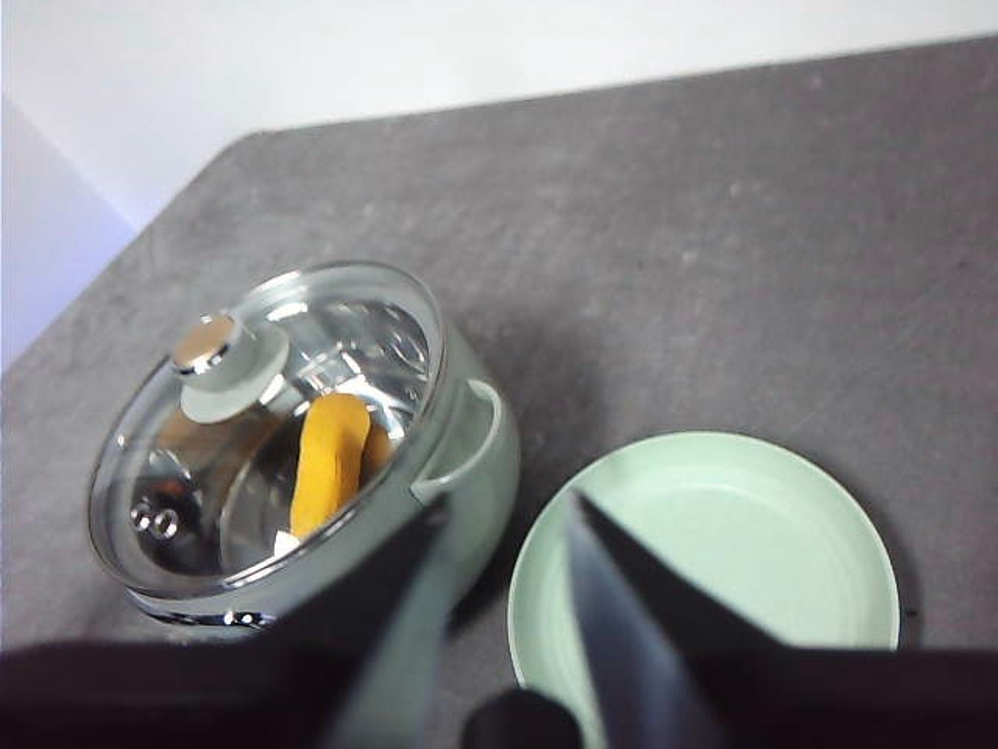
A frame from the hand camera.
how far is the lid near (x=192, y=490) off the gripper centerline, left or right?
Answer:
Left 0.209 m
Estimate how far the pale green plate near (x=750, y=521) sits to the left or right of the gripper tips.
Answer:
Right 0.136 m
How far away from the viewer does the pale green plate sit?
Answer:
Approx. 0.400 m
Estimate depth: the lid near (x=192, y=490).
Answer:
Approx. 0.464 m
